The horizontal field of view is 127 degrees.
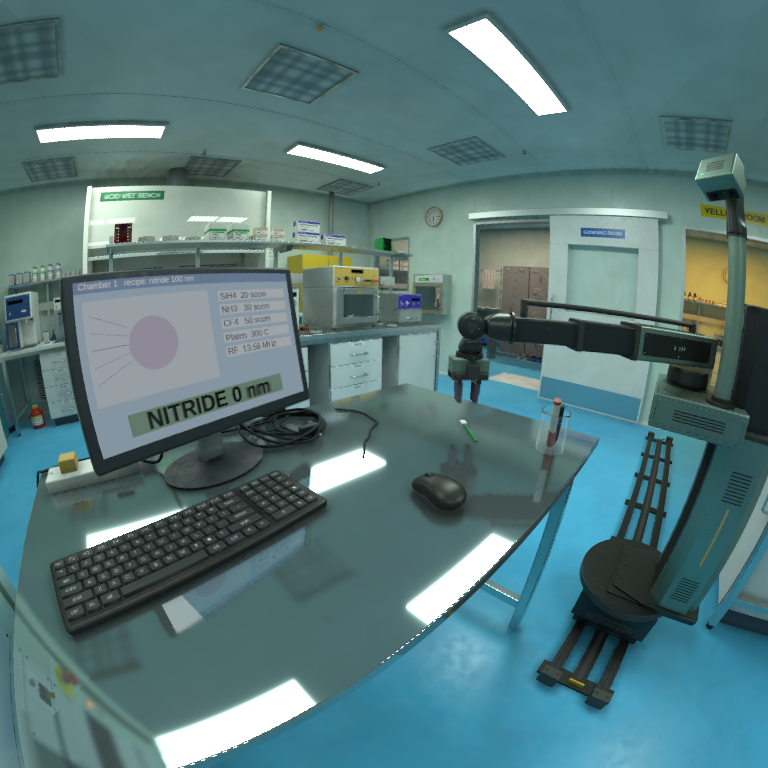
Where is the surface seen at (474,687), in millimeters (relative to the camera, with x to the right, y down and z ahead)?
(289, 970, 775)

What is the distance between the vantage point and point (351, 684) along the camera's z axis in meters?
0.237

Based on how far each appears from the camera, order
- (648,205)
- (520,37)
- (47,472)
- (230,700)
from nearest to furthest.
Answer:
(230,700), (47,472), (520,37), (648,205)

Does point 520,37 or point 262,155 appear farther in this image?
point 262,155

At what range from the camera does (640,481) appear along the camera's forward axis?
1842 mm

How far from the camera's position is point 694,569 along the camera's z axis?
2.077 ft

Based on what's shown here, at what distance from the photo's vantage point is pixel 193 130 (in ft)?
7.050

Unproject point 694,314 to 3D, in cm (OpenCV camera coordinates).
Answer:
(546.4, -122.3, 425.1)

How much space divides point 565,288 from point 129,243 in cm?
393.3

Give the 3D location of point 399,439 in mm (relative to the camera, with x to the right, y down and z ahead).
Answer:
(36, 129, 797)

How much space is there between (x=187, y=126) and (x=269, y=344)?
2.921 m

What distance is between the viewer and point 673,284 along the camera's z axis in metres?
2.481

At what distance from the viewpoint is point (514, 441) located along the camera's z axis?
0.784 metres

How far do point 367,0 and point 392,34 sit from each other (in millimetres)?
329

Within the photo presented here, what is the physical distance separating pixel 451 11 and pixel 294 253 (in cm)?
404.7

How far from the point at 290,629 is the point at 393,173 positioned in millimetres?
4590

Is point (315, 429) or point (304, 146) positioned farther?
point (304, 146)

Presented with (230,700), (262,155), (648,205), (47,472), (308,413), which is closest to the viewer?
(230,700)

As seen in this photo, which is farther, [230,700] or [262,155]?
[262,155]

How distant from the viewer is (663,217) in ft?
7.587

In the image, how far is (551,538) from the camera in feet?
2.826

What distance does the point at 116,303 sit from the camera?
1.367ft

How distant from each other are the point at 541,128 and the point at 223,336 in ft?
10.191
